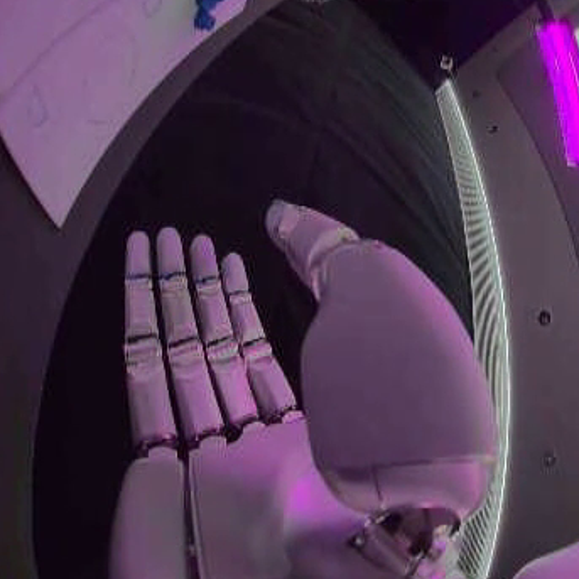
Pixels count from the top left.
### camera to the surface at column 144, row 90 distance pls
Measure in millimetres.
172 mm

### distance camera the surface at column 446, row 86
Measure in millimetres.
1844 mm

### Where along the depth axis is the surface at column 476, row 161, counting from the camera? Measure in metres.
1.520 m

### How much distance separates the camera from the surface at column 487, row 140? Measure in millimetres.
1411 mm

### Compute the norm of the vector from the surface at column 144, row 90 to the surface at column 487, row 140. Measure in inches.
97.8 in

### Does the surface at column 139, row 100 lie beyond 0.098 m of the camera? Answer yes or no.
yes

